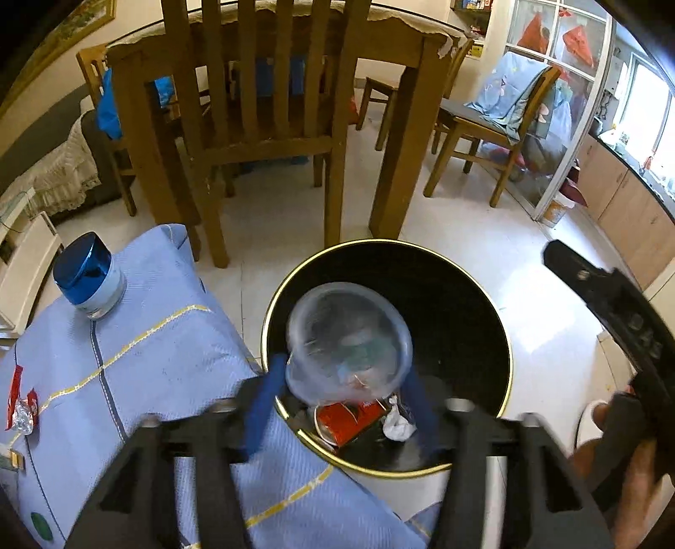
> how far away is the blue tablecloth at pixel (148,372) from the camera in this shot
a: 7.9 cm
b: 14.6 cm
b
> Which is farther away in this picture, the spot at (518,180) or the black bin at pixel (502,321)?
a: the spot at (518,180)
b: the black bin at pixel (502,321)
a
> Tell me how far into the scene the wooden chair at pixel (262,106) sits, measured from the camera.
a: 28.3 cm
b: 44.2 cm
c: 11.5 cm
d: 18.1 cm
b
> Distance of the black bin at pixel (502,321) relative to the blue tablecloth at pixel (148,372)?
a: 50.1 cm
b: 32.7 cm
b
> Distance of the spot at (462,211) from the lens?
a: 170.9 cm
b: 111.0 cm
c: 72.1 cm
b
> distance from camera to the spot at (450,363)?
a: 3.8 cm
b: 31.6 cm
c: 7.8 cm
d: 15.6 cm
b
> what is the distance from camera to the spot at (539,183) minus the distance to the spot at (344,166)
a: 53.4 cm
b: 127.5 cm
c: 82.5 cm
d: 34.5 cm
a
